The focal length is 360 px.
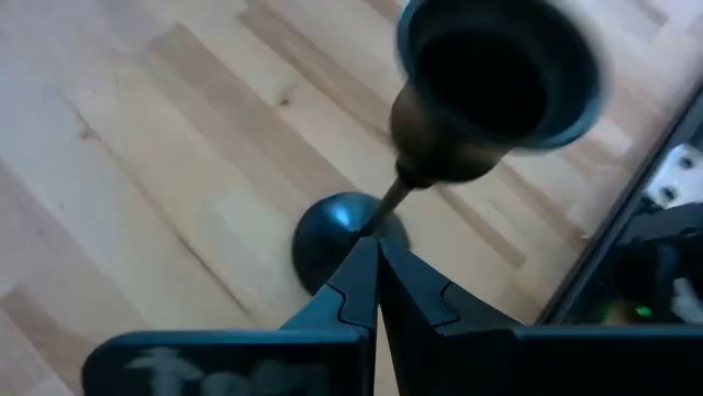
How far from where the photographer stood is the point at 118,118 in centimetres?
21.5

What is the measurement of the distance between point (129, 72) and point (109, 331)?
155 millimetres

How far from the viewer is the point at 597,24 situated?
280 mm

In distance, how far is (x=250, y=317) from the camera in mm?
190

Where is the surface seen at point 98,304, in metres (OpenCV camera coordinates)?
(-0.131, 0.057, 0.184)

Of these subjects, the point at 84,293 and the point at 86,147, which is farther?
the point at 86,147

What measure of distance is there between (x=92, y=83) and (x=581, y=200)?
1.055ft

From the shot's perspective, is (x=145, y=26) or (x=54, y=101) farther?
(x=145, y=26)

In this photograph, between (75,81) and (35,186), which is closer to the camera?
(35,186)

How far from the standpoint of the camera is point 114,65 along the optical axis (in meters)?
0.225

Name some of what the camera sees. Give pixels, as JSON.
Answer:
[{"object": "upright black candle stick holder", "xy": [446, 131]}]

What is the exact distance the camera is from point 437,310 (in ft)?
0.211

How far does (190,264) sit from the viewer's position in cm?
19.5

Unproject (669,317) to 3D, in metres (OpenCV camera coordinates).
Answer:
(0.174, 0.066, 0.192)

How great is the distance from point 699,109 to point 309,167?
275 mm

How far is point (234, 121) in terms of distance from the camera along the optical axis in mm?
223

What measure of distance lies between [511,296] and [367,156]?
120mm

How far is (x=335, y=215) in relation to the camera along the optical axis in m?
0.201
